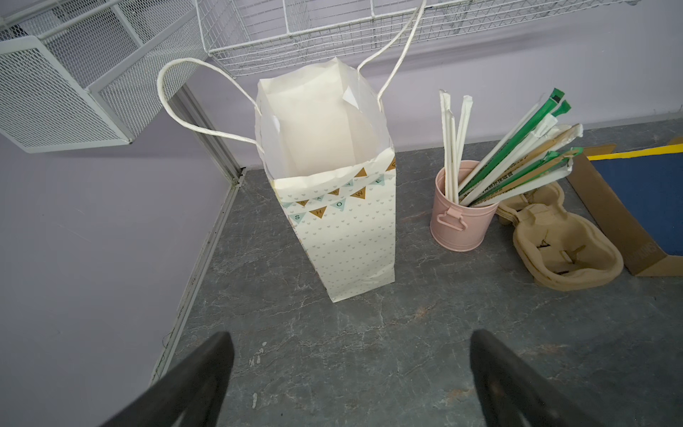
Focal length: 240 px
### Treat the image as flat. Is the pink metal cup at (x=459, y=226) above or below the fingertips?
In the image, the pink metal cup at (x=459, y=226) is above the fingertips.

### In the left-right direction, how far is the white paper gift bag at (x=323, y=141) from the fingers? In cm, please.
Probably 3.3 cm to the left.

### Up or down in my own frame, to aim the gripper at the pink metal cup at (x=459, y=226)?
You'd move down.

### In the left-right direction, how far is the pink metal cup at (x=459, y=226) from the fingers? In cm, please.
Probably 17.7 cm to the right.

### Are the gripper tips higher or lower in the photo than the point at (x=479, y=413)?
In the photo, the gripper tips appear higher than the point at (x=479, y=413).

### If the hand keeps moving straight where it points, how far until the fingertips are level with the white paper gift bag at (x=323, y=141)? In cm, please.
Around 36.8 cm forward.

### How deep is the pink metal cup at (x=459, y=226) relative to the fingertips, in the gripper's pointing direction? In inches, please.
Approx. 10.0 in.

